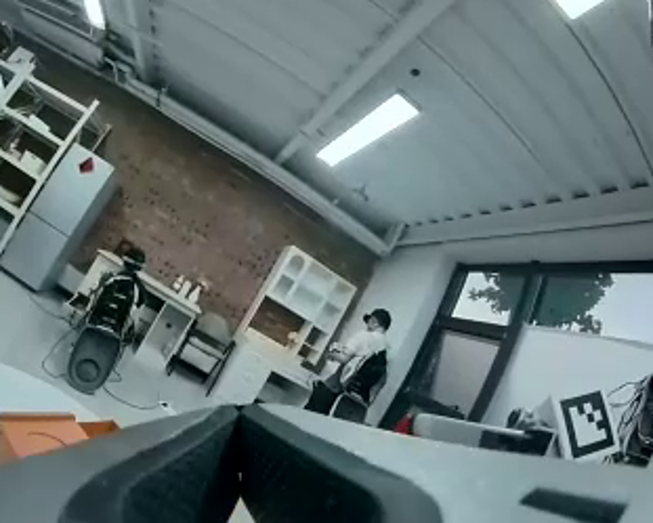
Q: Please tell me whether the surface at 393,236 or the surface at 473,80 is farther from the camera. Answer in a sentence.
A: Comparing the surface at 393,236 with the surface at 473,80, the object at greater depth is the surface at 393,236.
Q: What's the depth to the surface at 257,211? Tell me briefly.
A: The scene depth at the surface at 257,211 is 13.1 ft.
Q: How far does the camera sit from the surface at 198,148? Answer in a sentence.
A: Relative to the camera, the surface at 198,148 sits at a depth of 12.1 ft.
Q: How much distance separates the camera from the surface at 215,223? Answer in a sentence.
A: Along the camera's viewing axis, the surface at 215,223 is 12.3 ft out.
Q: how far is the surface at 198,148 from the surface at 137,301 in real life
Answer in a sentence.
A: The Euclidean distance from the surface at 137,301 to the surface at 198,148 measures 7.9 ft.
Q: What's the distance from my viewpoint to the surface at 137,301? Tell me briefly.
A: The surface at 137,301 sits 7.0 ft from the camera.
